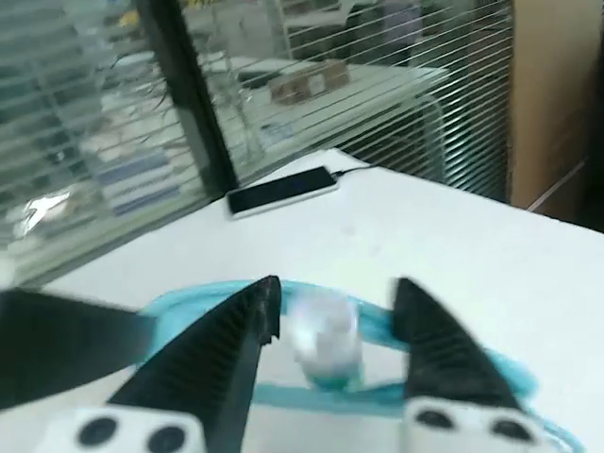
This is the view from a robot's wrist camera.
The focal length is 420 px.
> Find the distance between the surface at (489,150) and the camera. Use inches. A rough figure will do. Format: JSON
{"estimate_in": 44}
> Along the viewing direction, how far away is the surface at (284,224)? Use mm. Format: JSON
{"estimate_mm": 527}
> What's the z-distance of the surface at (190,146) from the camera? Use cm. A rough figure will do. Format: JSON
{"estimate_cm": 67}
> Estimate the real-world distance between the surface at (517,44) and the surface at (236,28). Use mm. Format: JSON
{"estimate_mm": 670}
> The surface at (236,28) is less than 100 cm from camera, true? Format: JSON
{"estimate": true}
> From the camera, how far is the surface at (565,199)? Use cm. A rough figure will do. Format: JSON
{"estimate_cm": 142}
